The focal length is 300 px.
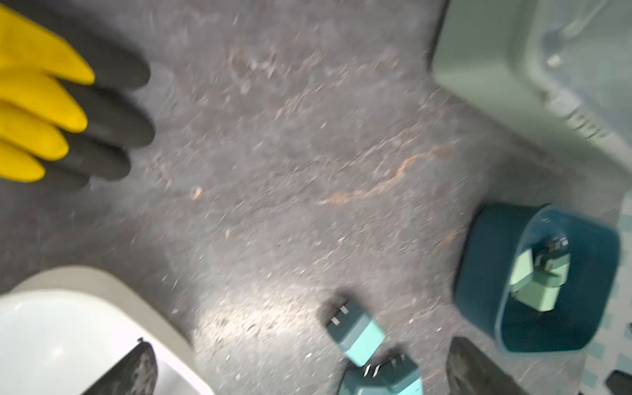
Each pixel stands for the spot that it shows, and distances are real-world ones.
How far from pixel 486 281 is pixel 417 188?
0.127 metres

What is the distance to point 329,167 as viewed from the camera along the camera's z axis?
0.277 meters

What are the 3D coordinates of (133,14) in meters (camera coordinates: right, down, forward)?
(-0.119, -0.112, 0.191)

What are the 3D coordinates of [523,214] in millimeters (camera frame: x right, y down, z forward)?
(221, 18, 341)

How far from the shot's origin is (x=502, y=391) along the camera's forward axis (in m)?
0.076

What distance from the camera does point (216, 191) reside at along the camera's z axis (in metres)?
0.235

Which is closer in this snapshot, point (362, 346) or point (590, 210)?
point (362, 346)

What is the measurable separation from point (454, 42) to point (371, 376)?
31.7 cm

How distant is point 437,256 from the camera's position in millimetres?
360

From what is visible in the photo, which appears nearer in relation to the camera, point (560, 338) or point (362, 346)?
point (362, 346)

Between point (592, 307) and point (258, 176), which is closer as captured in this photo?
point (258, 176)

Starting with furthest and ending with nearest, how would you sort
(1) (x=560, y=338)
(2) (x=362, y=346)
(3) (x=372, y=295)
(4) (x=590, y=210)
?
1. (4) (x=590, y=210)
2. (1) (x=560, y=338)
3. (3) (x=372, y=295)
4. (2) (x=362, y=346)

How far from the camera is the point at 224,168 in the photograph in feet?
0.770

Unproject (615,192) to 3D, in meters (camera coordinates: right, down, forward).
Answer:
(0.487, -0.007, 0.528)

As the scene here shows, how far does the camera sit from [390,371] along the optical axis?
1.112ft

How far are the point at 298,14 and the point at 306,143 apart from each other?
95mm

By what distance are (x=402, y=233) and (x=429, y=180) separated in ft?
0.200

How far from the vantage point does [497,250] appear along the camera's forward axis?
1.130 ft

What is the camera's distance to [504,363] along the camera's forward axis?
0.464m

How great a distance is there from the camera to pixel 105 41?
17.2cm

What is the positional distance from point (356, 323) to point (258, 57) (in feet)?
0.761

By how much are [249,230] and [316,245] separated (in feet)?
0.215

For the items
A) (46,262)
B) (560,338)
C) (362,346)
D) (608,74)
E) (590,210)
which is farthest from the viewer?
(590,210)
